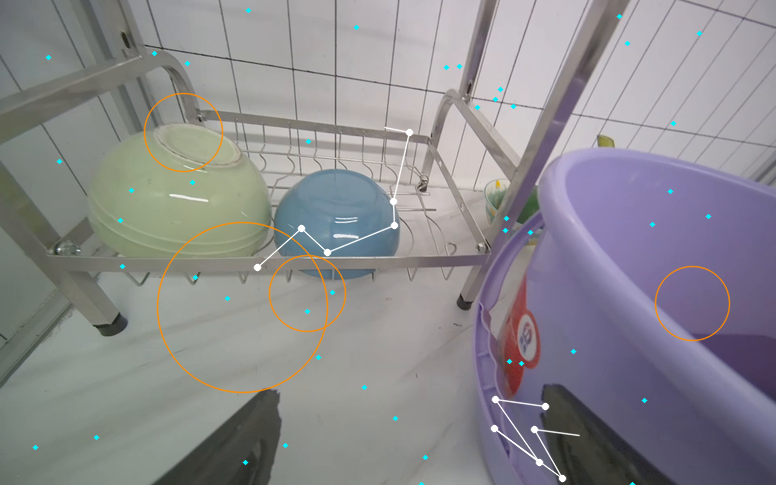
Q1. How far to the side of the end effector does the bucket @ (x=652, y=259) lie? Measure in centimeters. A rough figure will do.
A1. right 17

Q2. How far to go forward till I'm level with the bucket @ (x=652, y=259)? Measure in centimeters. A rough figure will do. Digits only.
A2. 10

